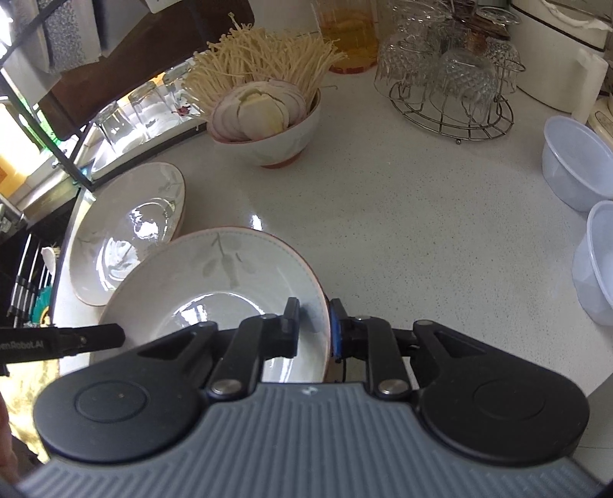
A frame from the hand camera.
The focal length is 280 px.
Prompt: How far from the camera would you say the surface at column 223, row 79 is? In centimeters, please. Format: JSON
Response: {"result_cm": 24.0}

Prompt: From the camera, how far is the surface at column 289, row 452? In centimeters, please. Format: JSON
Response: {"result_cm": 3.7}

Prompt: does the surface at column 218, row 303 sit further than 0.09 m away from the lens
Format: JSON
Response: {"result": true}

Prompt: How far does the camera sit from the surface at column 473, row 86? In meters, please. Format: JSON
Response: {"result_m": 0.209}

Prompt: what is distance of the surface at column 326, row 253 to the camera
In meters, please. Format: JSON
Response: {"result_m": 0.233}

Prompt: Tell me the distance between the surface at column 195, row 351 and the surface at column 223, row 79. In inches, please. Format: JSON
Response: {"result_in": 10.2}

